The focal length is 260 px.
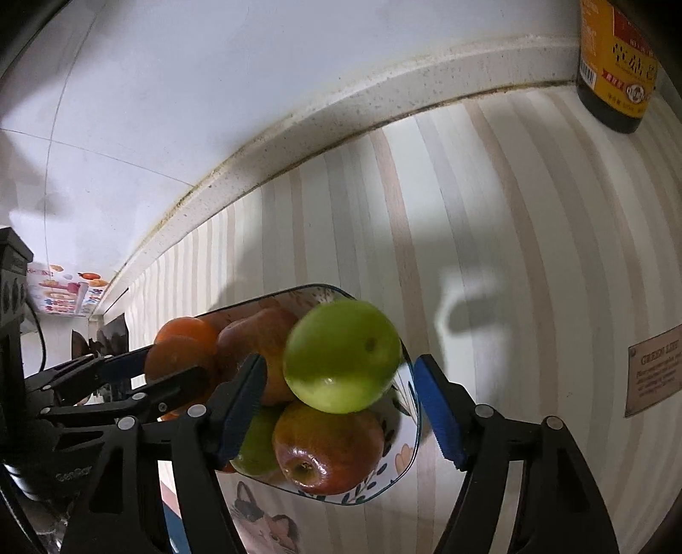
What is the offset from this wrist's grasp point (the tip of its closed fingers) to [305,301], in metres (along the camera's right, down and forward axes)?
(-0.023, -0.029, 0.045)

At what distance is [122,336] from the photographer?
492mm

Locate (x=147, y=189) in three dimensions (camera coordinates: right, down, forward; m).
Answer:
(-0.215, -0.113, 0.224)

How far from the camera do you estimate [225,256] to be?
0.874ft

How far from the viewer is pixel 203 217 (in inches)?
11.45

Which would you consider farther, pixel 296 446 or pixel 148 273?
pixel 148 273

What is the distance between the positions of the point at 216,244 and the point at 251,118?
15.3cm

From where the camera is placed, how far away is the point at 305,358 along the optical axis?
0.108 meters

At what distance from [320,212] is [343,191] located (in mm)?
25

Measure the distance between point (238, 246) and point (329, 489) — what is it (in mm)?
232

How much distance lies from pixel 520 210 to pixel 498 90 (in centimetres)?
10.9

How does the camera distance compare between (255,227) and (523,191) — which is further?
(255,227)

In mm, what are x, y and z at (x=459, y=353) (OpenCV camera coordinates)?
(72, 38, 142)

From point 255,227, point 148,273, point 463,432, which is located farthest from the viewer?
point 148,273

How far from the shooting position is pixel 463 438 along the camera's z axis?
63mm

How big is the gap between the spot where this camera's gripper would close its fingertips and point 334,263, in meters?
0.085

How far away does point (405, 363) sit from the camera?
5.19 inches

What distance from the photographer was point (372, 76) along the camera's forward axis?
0.144 meters

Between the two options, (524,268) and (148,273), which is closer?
(524,268)

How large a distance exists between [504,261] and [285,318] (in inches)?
5.34

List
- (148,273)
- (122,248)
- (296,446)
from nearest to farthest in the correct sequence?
(296,446), (122,248), (148,273)

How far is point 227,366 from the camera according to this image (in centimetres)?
14.4

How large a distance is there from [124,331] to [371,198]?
64.9 centimetres

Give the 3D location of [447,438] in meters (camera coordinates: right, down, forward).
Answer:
(0.036, 0.049, 0.071)

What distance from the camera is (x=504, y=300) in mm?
131

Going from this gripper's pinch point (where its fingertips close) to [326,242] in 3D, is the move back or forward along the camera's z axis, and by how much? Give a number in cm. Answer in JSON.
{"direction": "forward", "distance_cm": 7.0}

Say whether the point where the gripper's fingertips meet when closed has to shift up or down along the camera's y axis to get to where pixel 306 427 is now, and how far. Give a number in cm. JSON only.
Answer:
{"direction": "down", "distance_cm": 3.4}
